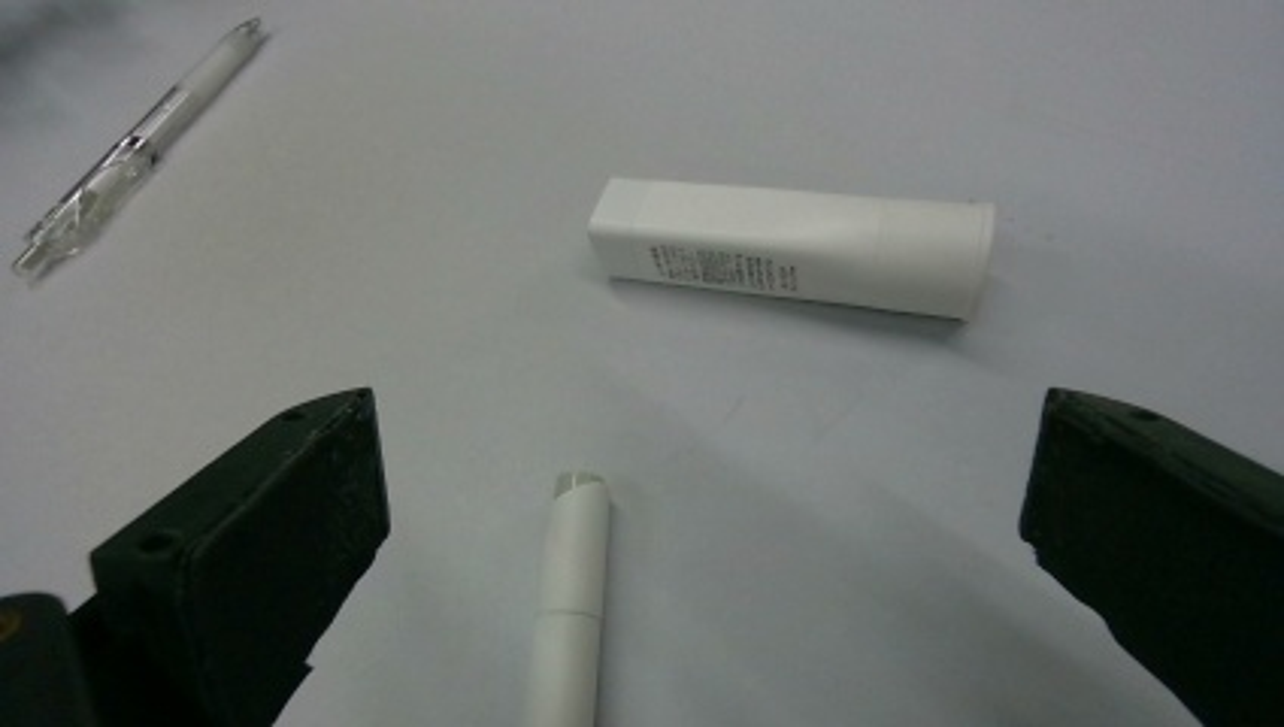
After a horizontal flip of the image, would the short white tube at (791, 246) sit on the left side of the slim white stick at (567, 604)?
yes
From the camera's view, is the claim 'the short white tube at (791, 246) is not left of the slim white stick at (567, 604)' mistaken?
no
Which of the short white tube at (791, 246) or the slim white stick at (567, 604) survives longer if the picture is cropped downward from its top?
the slim white stick
